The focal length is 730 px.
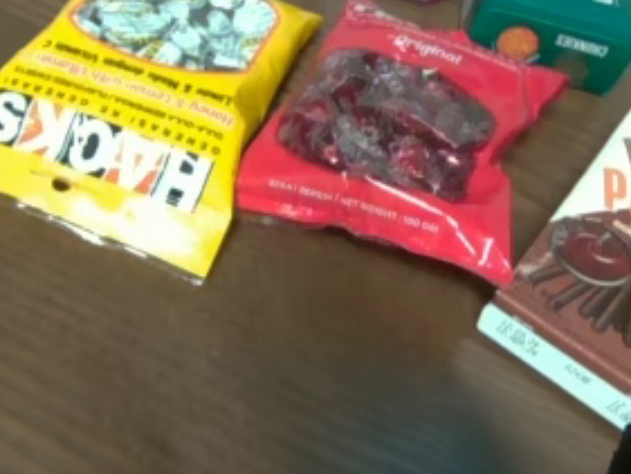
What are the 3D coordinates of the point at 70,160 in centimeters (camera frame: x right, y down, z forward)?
(-9.0, -2.8, 26.0)

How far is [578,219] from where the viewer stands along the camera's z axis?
28.0 cm

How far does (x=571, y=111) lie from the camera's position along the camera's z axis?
1.212 feet

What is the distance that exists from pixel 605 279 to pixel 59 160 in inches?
7.86

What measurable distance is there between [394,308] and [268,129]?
8.5cm

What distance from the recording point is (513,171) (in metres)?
0.33

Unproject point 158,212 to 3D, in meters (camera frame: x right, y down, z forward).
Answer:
(-0.056, -0.009, 0.258)

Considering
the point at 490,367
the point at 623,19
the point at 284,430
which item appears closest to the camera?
the point at 284,430

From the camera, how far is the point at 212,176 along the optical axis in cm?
26.6

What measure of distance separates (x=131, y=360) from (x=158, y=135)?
0.276ft

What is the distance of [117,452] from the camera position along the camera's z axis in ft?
0.71

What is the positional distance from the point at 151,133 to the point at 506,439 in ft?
0.54

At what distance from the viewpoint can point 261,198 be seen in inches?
10.74

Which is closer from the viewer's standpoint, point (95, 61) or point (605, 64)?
point (95, 61)

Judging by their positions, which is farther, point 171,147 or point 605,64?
point 605,64

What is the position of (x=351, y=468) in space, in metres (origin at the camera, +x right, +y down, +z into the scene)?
(0.011, 0.071, 0.229)

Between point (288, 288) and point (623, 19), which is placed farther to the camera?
point (623, 19)

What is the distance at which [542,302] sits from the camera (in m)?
0.25

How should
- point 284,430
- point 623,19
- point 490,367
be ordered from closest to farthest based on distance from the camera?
point 284,430, point 490,367, point 623,19

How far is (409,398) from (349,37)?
161 mm

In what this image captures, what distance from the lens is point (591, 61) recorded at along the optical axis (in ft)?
1.19

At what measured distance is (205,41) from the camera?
30.3 centimetres

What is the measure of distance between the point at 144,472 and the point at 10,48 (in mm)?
202
